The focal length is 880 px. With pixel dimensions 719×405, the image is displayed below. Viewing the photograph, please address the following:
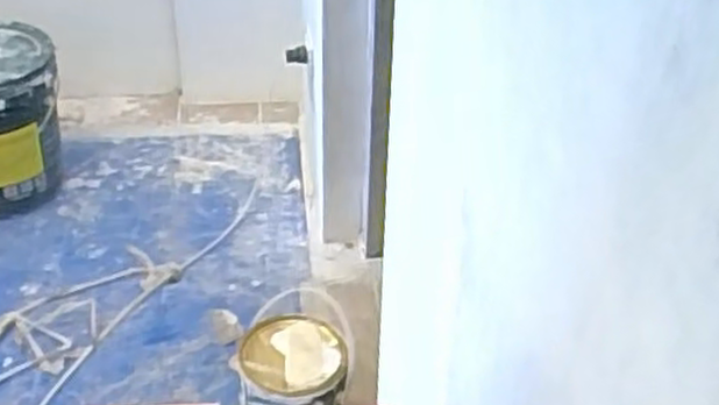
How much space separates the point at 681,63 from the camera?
247 mm

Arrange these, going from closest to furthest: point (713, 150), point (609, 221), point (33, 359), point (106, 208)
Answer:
point (713, 150) → point (609, 221) → point (33, 359) → point (106, 208)

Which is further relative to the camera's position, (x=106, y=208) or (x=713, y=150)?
(x=106, y=208)

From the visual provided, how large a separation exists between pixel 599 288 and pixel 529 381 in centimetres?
10.3

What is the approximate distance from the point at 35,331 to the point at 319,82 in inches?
28.60

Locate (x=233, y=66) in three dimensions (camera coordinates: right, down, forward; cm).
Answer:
(-30.4, -32.6, 210.8)

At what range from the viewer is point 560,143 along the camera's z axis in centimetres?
36.0

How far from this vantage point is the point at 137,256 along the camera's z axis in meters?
1.649

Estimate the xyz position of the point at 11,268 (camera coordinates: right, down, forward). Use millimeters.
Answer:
(-658, 124, 1642)

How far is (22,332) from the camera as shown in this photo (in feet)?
4.920

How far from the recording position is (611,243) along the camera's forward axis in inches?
11.82

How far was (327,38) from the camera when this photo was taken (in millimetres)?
1696

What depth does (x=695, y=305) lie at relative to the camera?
9.59 inches

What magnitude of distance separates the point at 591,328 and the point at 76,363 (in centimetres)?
129.8

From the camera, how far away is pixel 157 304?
158.9 cm

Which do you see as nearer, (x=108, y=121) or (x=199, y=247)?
(x=199, y=247)

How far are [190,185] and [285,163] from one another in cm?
21.6

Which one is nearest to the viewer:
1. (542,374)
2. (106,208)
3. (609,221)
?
(609,221)

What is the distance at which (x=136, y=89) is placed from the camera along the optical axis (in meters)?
2.118

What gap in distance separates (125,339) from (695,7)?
4.630 ft

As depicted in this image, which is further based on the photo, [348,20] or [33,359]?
[348,20]

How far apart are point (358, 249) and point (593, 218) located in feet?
4.655

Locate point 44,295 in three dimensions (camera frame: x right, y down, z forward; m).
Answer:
(-0.570, 0.167, 1.576)
